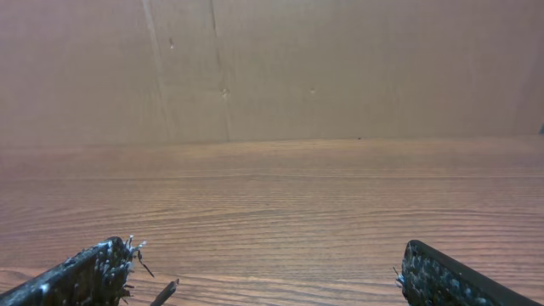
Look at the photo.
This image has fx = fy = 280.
Pixel 33,99 farther than pixel 402,189 by?
0.238 meters
how far is pixel 33,99 from pixel 318,144 in real life
0.693 meters
Of pixel 312,138 and pixel 75,238, which is a longer way from the camera?
pixel 312,138
What's the camera's distance to pixel 318,144?
0.602 meters
